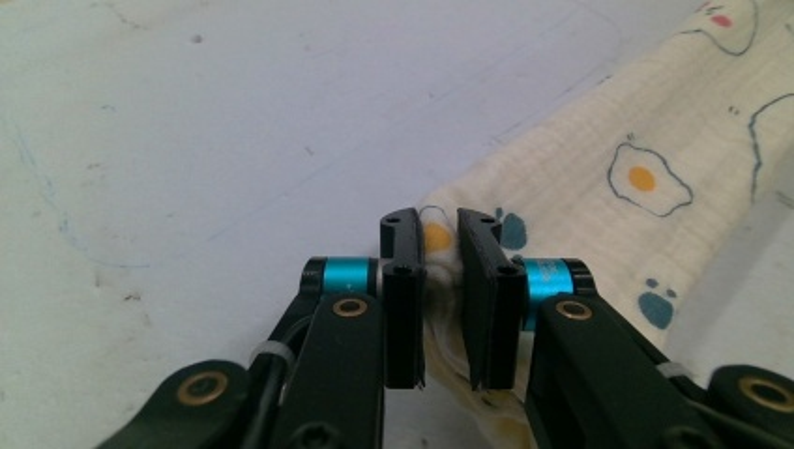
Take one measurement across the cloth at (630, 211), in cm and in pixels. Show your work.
True span ≈ 6.4 cm
Edge pixels: (556, 115), (688, 287)
Span in the image = sqrt((688 - 556)^2 + (287 - 115)^2) = 217 px
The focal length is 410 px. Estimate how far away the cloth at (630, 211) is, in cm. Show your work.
Depth = focal length * true span / span in the image = 410 * 6.4 / 217 = 12.1 cm
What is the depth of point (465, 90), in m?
0.20
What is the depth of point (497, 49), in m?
0.22
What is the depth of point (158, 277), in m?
0.14
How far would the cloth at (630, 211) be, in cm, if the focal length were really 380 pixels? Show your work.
Depth = focal length * true span / span in the image = 380 * 6.4 / 217 = 11.2 cm
